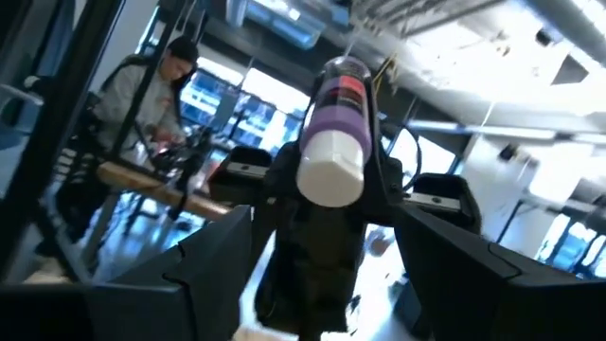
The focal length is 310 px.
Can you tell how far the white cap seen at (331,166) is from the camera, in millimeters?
Roughly 128 mm.
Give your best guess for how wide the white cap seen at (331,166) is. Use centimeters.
Roughly 2.7 cm.
